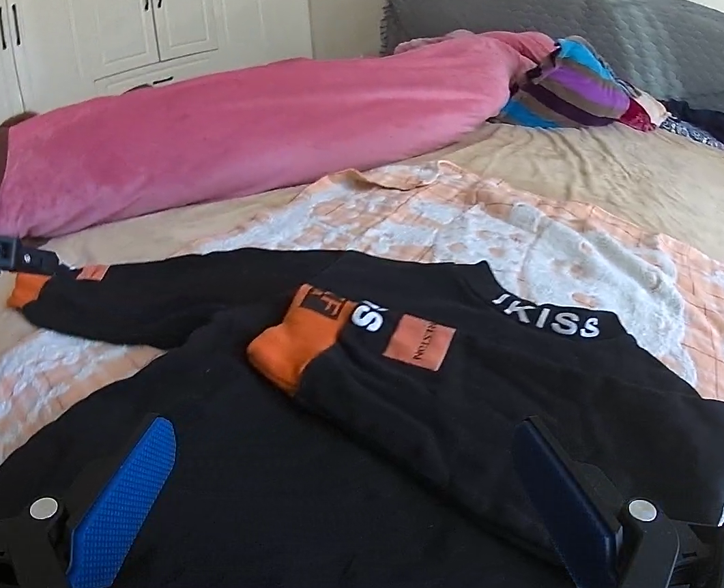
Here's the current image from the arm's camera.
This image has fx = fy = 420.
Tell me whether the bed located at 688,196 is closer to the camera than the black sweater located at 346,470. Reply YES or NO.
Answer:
NO
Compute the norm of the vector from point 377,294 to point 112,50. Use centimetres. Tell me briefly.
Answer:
The straight-line distance between point 377,294 and point 112,50 is 215.1 centimetres.
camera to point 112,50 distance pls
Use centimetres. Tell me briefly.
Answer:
The camera sees point 112,50 at a depth of 157.5 centimetres.
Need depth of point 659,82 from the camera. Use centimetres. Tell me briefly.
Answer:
The estimated depth of point 659,82 from the camera is 125.9 centimetres.
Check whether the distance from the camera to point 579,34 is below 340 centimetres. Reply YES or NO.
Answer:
YES
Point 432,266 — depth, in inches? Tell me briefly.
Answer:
In camera coordinates, point 432,266 has a depth of 14.7 inches.
